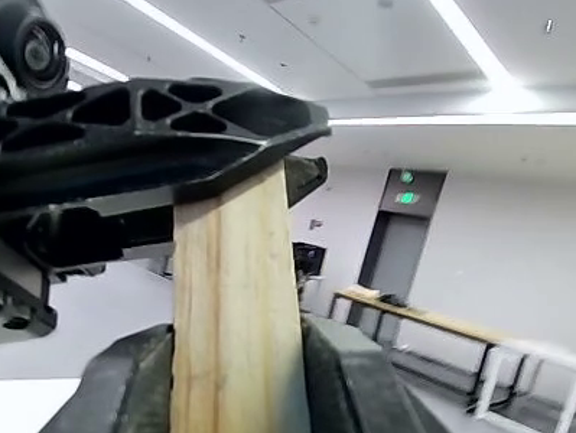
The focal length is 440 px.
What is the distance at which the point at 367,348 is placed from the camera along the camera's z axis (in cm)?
7.5

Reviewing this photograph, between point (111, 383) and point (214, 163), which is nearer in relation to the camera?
point (111, 383)

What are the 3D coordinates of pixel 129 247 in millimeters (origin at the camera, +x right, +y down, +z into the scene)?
(-50, 10, 135)

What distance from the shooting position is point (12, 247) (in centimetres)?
11.7

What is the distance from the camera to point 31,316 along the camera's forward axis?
0.386ft

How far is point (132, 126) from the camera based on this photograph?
10.0 cm

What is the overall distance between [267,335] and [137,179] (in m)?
0.046

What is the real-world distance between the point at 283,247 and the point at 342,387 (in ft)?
0.121

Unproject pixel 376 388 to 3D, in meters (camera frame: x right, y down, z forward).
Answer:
(0.014, 0.026, 0.065)

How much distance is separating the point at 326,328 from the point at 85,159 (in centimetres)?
6.5

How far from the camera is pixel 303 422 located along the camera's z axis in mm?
79

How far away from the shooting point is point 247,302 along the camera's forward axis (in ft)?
0.294

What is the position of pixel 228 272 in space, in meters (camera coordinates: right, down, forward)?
(-0.013, 0.012, 0.092)

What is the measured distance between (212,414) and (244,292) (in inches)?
1.01

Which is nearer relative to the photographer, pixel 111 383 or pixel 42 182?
pixel 111 383

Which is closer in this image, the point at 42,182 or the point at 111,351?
the point at 111,351

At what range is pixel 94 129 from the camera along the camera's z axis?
0.100m

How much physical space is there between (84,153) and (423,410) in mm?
86

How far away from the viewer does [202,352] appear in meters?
0.084

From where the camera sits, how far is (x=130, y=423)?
59 millimetres
